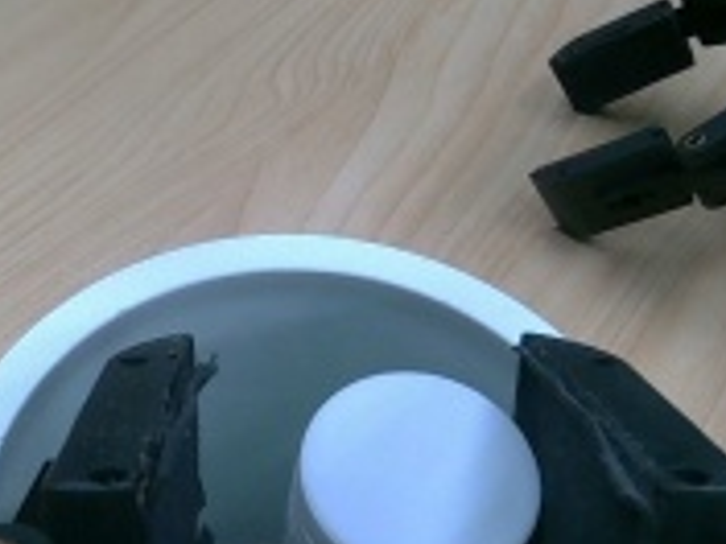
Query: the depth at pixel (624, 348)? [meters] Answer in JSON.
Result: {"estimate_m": 0.252}
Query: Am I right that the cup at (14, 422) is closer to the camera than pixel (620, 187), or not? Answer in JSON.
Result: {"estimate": true}
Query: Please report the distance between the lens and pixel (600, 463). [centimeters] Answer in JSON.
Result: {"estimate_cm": 7.9}
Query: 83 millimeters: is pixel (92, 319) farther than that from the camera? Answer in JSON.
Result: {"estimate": true}
